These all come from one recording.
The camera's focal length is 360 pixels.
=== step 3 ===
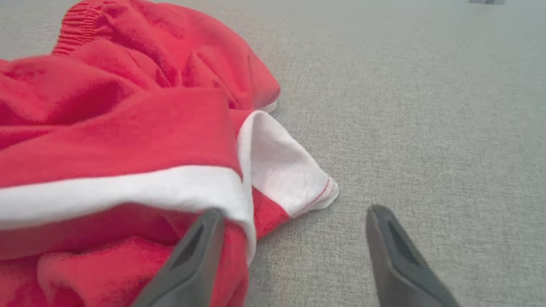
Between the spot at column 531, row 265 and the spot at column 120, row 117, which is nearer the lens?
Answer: the spot at column 120, row 117
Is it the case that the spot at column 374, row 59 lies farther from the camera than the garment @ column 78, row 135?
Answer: yes
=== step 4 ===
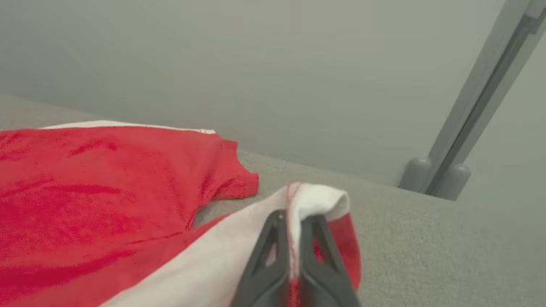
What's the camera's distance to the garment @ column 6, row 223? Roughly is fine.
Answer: about 9 in
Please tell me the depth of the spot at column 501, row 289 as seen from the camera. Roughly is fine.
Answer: about 10 in
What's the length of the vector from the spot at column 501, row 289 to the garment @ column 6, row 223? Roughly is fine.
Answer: about 13 in
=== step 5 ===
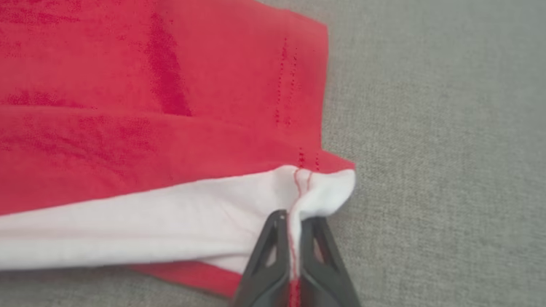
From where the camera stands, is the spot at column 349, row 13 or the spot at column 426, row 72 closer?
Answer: the spot at column 426, row 72
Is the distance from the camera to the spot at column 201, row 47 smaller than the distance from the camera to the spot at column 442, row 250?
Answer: no
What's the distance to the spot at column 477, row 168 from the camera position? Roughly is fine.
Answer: about 5 in
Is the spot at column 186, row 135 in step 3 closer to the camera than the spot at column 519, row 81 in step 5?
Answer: yes
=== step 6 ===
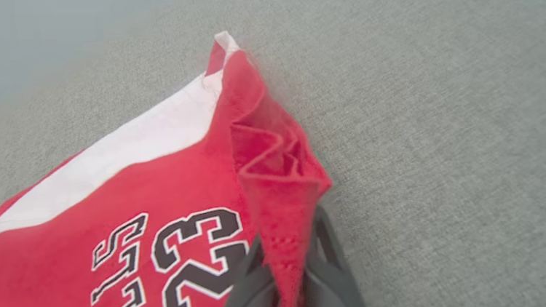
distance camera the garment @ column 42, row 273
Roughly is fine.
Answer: about 5 in
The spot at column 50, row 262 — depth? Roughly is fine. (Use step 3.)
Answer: about 4 in
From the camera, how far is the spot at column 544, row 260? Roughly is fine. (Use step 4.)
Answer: about 11 in
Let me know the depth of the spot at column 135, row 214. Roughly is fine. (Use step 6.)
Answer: about 5 in
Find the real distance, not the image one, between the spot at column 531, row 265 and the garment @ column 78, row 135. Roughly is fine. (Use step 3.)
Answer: about 7 in
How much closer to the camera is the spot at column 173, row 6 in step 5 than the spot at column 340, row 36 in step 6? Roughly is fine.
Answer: 1 in
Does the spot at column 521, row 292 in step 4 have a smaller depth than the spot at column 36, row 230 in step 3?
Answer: no
